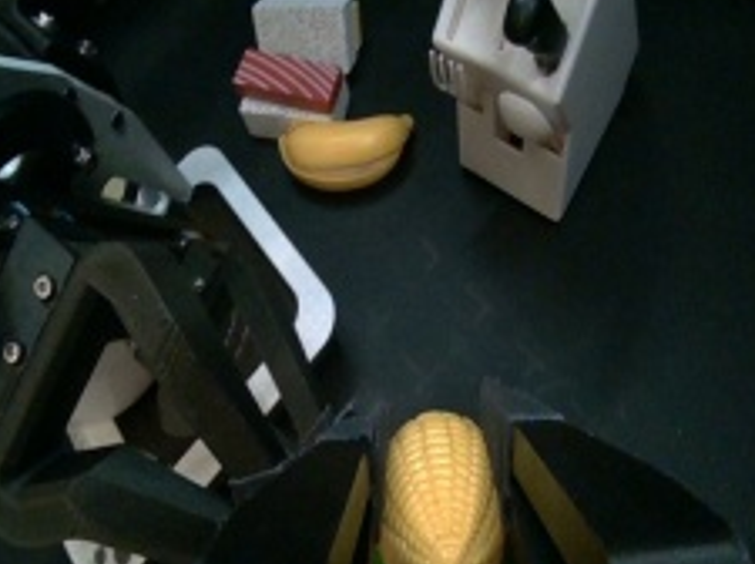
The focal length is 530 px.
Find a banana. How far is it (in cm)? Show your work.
Location: (333, 152)
Endpoints: (284, 159), (401, 149)
Apparent size = sqrt((401 - 284)^2 + (159 - 149)^2) = 117 px
Actual size ≈ 7.7 cm
Depth = focal length * actual size / apparent size = 530 * 7.7 / 117 = 34.9 cm
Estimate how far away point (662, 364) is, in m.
0.28
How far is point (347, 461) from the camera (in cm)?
10.2
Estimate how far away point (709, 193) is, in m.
0.31
